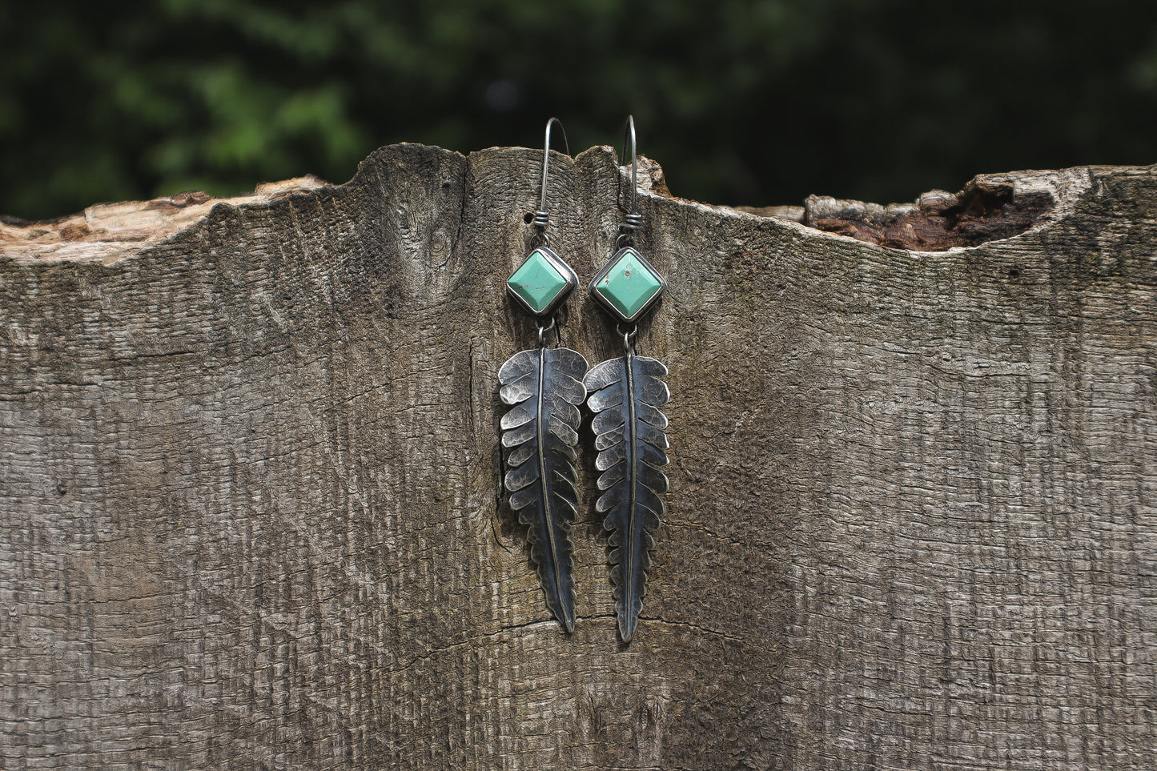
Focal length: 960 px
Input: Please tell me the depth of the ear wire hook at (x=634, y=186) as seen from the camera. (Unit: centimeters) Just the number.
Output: 14.3
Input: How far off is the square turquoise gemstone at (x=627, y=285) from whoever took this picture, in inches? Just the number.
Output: 5.5
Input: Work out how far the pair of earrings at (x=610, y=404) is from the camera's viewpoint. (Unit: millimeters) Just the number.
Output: 141
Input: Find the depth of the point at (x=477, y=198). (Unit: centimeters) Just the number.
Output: 14.3
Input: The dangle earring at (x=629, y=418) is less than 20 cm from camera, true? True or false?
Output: True.
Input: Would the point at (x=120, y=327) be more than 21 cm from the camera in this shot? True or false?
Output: False.
